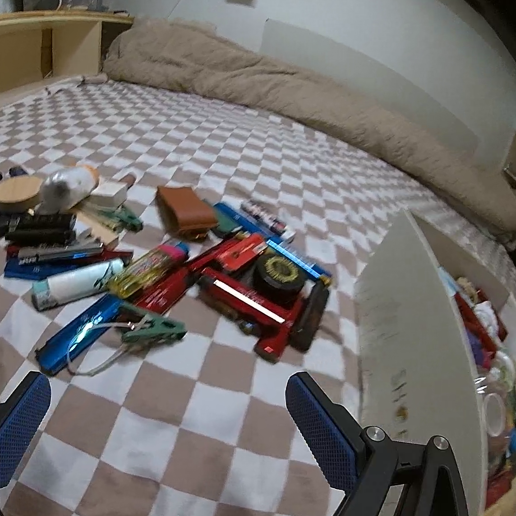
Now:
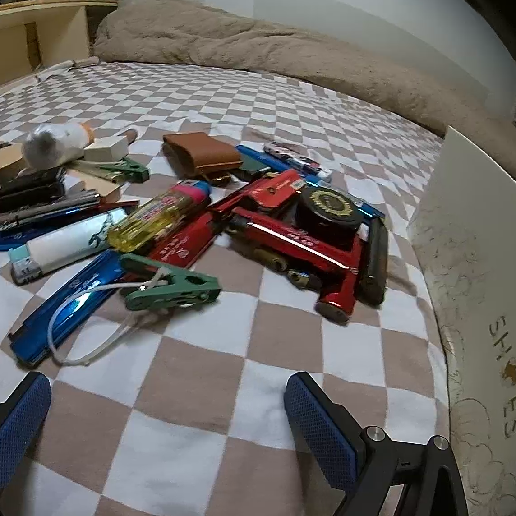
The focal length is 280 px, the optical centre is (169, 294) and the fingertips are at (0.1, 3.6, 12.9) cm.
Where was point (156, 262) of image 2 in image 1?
[143, 310]
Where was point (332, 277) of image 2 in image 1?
[269, 328]
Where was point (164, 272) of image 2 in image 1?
[147, 318]
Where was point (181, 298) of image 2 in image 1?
[158, 337]
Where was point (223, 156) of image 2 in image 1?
[202, 218]
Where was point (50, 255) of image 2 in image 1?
[64, 292]
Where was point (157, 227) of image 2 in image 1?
[145, 279]
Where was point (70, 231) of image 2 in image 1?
[80, 273]
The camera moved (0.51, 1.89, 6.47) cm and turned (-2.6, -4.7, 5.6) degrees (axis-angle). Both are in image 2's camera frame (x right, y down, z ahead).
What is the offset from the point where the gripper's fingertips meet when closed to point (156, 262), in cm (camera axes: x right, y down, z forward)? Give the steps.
Same point in image 1: (143, 310)
Lens distortion: small
With the camera's turn undone = (143, 310) rotated by (2.6, 4.7, -5.6) degrees = (167, 299)
Disparity in y = 299 − 262 = 37 px
Pixels from centre = 299 − 294 = 5 px
Depth = (focal length × move down − pixels from centre × move ahead) / disparity = (280 × 1.89 − 5 × 6.47) / 37 = (529.2 − 32.35) / 37 = 496.85 / 37 = 13.4 cm
Right of the camera = (x − centre x) × depth / focal length = (156 − 169) × 13.4 / 280 = -0.6 cm
Down from the camera = (y − centre y) × depth / focal length = (262 − 294) × 13.4 / 280 = -1.5 cm
Offset = (right, down, depth) − fingertips = (-0.6, -1.5, 13.4) − (0.1, 3.6, 12.9) = (-0.7, -5.1, 0.5) cm
Between the fingers? no
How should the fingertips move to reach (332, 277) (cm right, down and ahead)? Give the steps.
Same point in image 1: (269, 328)
Lens distortion: too large to triangulate
Depth by eye ≈ 14.3 cm
Right of the camera ≈ 9.5 cm
Down from the camera ≈ -1.0 cm
Offset = (right, down, depth) − fingertips = (9.5, -1.0, 14.3) − (0.1, 3.6, 12.9) = (9.4, -4.6, 1.4) cm
Between the fingers? no
